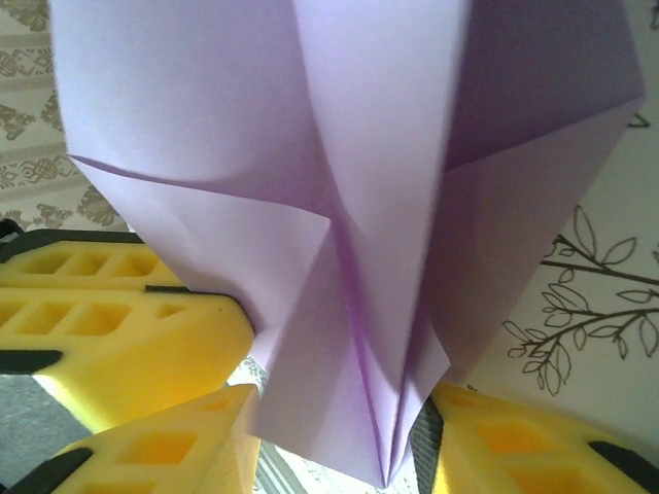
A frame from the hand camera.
More than 18 cm between the camera and the spot at (35, 307)? Reply YES or NO.
Answer:
NO.
In this picture, how far from the camera is the spot at (571, 198) in centimetres?
Answer:
Approximately 6.1 cm.
How far is the spot at (523, 447) from where the picture was taken in centimetres?
Answer:
Approximately 7.0 cm.
Estimate the camera's range to the spot at (139, 345). Give it in centimetres.
Answer:
Approximately 8.0 cm.
Depth to the spot at (567, 265), please. Give it in centimetres.
Answer:
Approximately 6.5 cm.
